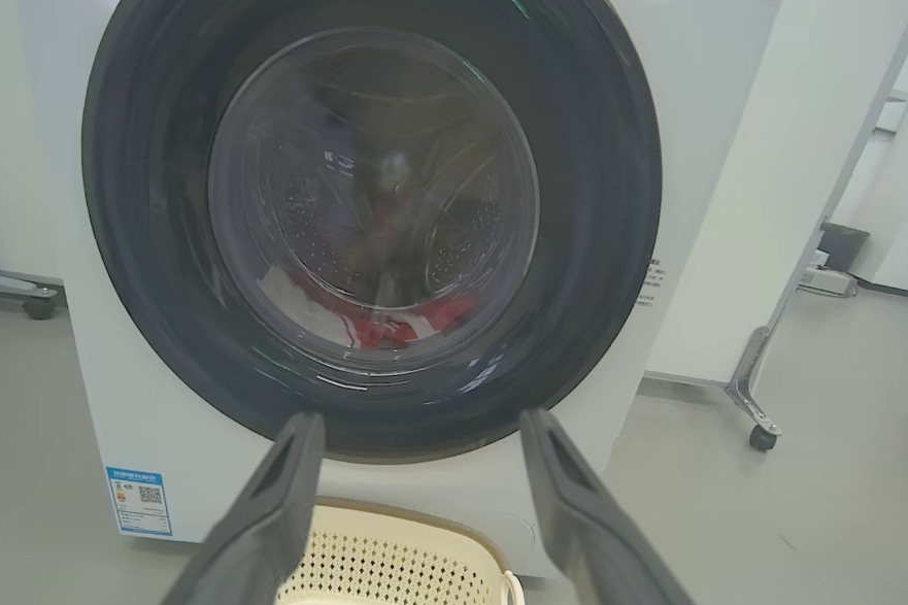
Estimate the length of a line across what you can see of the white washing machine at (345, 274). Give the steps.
Actual size ≈ 56.5 cm
Edge pixels: (64, 274), (676, 274)
Size in pixels = 676 - 64 = 612 px
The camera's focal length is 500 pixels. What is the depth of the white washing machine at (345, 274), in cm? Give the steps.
Distance from the camera = focal length · actual size / size in pixels = 500 · 56.5 / 612 = 46.2 cm
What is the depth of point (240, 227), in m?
0.467
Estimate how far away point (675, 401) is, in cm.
123.6
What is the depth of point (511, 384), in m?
0.463
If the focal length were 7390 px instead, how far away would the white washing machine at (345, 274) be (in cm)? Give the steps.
Distance from the camera = focal length · actual size / size in pixels = 7390 · 56.5 / 612 = 682.2 cm
